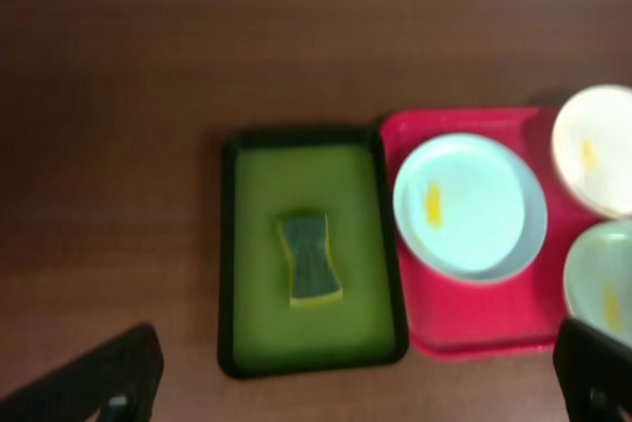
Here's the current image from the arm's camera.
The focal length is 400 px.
[request] How far laterally do the gripper fingers have to travel to be aligned with the red tray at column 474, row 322 (cm)? Use signs: + is right.
[reply] 12.8
[request] Give the along-axis distance from the fingertip plane to the red tray. In cm, please.
[reply] 27.5
